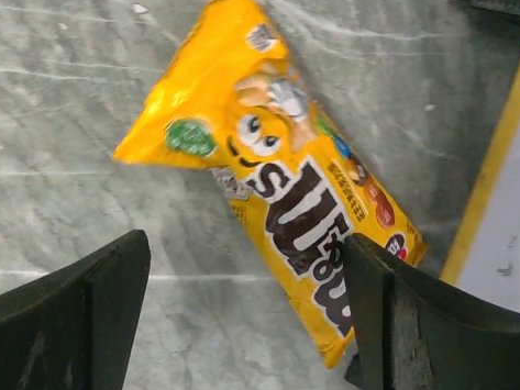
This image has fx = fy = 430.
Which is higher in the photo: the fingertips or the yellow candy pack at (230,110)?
the yellow candy pack at (230,110)
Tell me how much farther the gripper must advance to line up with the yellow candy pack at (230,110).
~1.7 cm
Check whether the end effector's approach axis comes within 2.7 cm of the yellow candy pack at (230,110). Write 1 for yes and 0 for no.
0
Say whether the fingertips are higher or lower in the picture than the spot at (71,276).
higher
